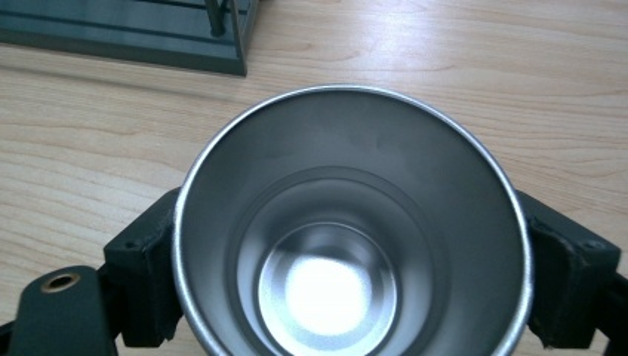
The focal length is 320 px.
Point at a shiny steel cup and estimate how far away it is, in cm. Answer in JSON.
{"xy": [351, 254], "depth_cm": 12.2}
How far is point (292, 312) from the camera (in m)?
0.111
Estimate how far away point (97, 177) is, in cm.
17.2
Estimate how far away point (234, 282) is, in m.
0.093
